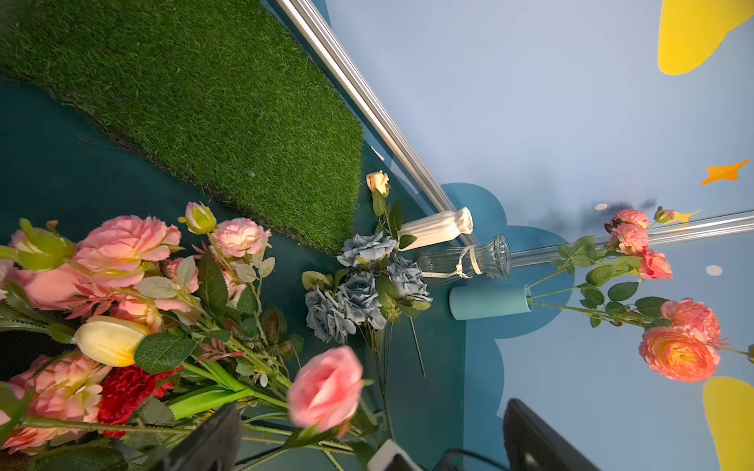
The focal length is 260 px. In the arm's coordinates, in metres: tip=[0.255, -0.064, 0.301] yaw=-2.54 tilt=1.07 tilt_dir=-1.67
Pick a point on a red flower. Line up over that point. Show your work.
Red flower: pixel (129, 386)
Going straight down, the gripper lands at: (182, 365)
Error right in the picture ≈ -0.031 m
Error up in the picture ≈ -0.013 m
Picture right, in the arm's axes = (cos(yaw), sin(yaw)) = (cos(-2.54), sin(-2.54)) = (-0.824, -0.566)
Picture up, in the arm's axes = (-sin(yaw), cos(yaw)) = (0.566, -0.824)
Move = error right × picture right + error up × picture up = -0.031 × (-0.824, -0.566) + (-0.013) × (0.566, -0.824) = (0.018, 0.028) m
Target = tip + move = (0.255, -0.064) + (0.018, 0.028) = (0.273, -0.036) m
Length of the move = √(0.018² + 0.028²) = 0.033 m
Lined up before the move (within 0.02 m)? 0.033 ≥ 0.02, so no
